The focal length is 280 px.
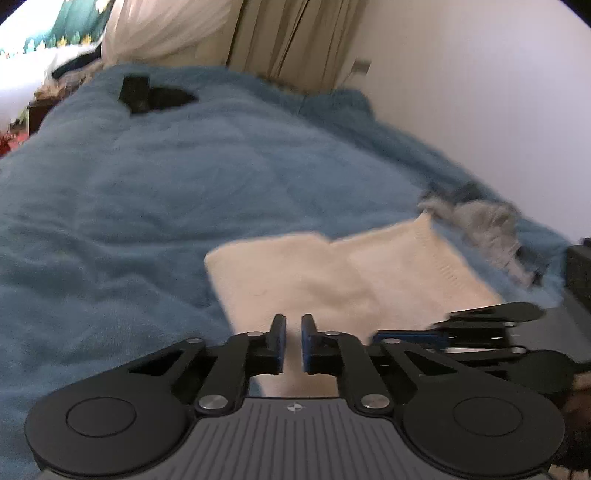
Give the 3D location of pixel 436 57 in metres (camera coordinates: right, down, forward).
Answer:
(0.729, -1.041, 1.004)

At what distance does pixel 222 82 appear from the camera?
1.145 m

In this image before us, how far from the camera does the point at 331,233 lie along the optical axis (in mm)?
329

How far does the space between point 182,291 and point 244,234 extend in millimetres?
102

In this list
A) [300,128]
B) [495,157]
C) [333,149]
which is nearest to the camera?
[333,149]

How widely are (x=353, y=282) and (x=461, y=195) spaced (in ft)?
1.806

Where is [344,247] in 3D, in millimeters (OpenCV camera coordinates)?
(53, -11, 296)

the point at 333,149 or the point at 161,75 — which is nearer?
the point at 333,149

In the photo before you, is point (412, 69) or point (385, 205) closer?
point (385, 205)

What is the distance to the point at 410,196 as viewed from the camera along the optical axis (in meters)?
0.460

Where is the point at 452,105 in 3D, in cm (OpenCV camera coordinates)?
(74.7, -72.6, 101.1)

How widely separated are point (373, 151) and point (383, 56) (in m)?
0.830

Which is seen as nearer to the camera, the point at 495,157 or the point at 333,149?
the point at 333,149

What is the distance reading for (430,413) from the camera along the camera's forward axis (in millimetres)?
52

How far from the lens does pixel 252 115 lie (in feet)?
2.547

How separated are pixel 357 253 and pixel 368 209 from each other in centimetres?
12.6

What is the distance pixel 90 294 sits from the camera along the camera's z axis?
0.610ft

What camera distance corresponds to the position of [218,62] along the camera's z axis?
4.384ft

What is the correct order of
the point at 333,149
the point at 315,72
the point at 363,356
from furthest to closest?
1. the point at 315,72
2. the point at 333,149
3. the point at 363,356

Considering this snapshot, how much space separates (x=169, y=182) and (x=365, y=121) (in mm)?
1142

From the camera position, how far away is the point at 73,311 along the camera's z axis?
0.534ft

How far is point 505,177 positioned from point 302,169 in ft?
3.149

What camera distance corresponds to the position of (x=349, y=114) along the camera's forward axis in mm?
1282
